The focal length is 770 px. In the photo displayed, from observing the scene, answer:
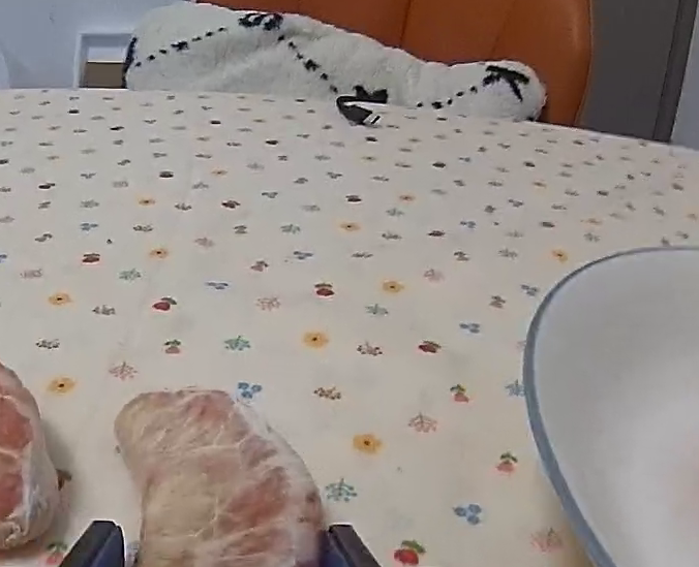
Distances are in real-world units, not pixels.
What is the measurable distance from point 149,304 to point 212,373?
0.145 ft

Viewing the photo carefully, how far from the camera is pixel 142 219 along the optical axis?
1.014 ft

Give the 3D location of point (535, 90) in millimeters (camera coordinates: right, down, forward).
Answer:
(191, -196, 754)

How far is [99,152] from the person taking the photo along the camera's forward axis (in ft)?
1.23

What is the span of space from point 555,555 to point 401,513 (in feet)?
0.13

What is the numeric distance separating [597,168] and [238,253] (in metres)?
0.23

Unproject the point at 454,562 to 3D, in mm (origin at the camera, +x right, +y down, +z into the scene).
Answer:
(26, 63, 169)

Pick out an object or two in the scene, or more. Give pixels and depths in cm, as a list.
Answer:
- white fleece blanket [328, 64]: 79.5 cm
- white bowl [659, 317]: 22.8 cm
- peeled pomelo segment [216, 555]: 12.5 cm

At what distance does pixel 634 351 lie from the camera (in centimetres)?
21.8

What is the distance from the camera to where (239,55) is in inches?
31.29

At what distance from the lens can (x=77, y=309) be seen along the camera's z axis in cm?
24.5

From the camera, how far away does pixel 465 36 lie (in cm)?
85.0

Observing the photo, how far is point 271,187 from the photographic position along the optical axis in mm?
349

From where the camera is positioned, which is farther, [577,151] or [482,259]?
[577,151]

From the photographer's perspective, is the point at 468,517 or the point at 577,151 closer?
the point at 468,517

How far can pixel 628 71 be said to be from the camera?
1640 mm

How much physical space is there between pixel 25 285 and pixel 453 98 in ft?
1.92

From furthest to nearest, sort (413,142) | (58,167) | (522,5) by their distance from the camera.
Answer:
(522,5) > (413,142) > (58,167)
